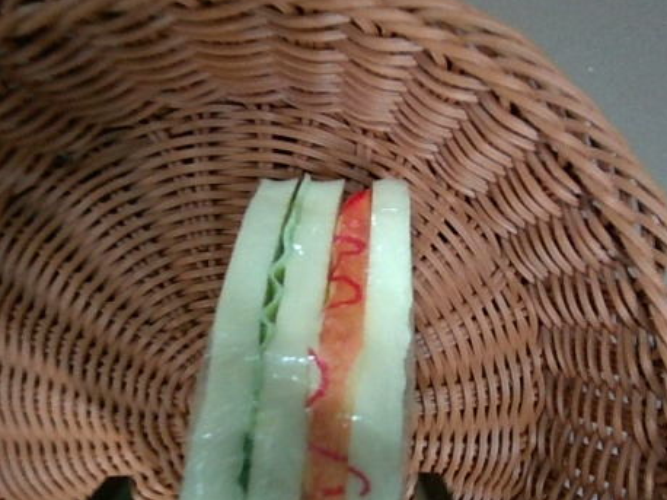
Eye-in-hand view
camera-to-sandwich at (321,394) distance (centimetres): 13.4
camera-to-point (178,334) distance (centimetres): 20.4
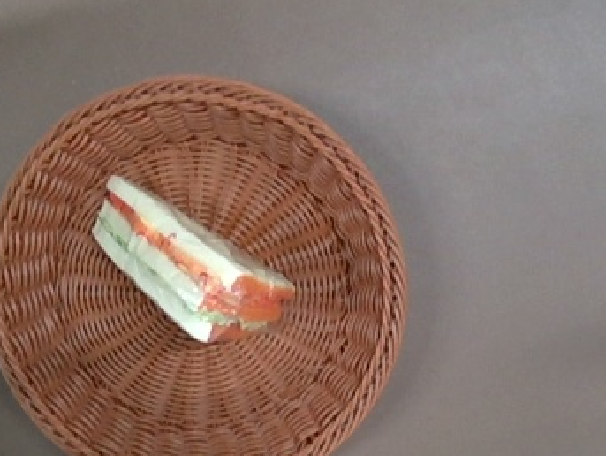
camera-to-round wicker basket at (73,391) distance (centimetres): 49.9
camera-to-point (174,326) distance (centimetres): 50.9
